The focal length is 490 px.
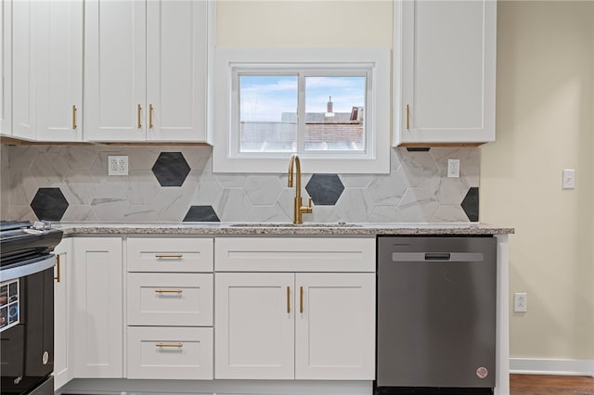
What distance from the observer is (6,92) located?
247cm

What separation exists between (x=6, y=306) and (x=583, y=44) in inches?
128

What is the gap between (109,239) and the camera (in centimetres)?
247

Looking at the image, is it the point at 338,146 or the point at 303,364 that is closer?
the point at 303,364

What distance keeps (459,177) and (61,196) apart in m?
2.45

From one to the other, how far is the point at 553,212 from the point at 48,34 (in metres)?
3.08

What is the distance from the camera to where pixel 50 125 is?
2.74 m

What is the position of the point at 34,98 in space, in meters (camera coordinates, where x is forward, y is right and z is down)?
(2.69, -1.44, -0.54)

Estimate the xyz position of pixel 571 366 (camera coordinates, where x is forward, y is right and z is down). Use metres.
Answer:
(2.92, 1.64, 1.01)

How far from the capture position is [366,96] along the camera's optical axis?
306 cm

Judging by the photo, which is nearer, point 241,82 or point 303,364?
point 303,364

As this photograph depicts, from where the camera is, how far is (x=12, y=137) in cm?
258

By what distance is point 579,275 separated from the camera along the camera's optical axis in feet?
9.62

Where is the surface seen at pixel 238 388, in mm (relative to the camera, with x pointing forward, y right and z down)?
(2539, -306, 995)

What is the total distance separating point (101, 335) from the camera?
247cm

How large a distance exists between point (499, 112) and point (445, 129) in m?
0.52

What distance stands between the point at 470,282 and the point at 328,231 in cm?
74

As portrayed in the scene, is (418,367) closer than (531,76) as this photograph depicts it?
Yes

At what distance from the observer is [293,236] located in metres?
2.46

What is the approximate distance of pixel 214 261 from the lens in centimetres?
246

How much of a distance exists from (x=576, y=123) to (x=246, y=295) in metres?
2.20
